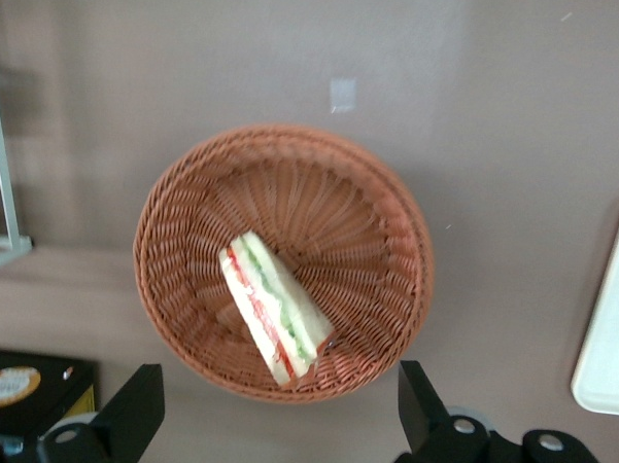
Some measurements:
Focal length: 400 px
**Say the move that gets the fingers lined up with the basket at (x=180, y=216).**
For the TCP to aim directly at the basket at (x=180, y=216), the required in-plane correction is 12.0 centimetres to the left and 1.5 centimetres up.

**How far from the camera would you say the basket at (x=180, y=216) is?**
From the look of it, the basket at (x=180, y=216) is 42.0 centimetres from the camera.

**In the direction the gripper is pointing, how far off is the sandwich at (x=273, y=315)?**
Along the tool axis, the sandwich at (x=273, y=315) sits beyond the tool tip by 19.4 centimetres.

**Should you shift left or right to be lined up with the sandwich at (x=273, y=315)?**
To reach the sandwich at (x=273, y=315), the hand has to go left.

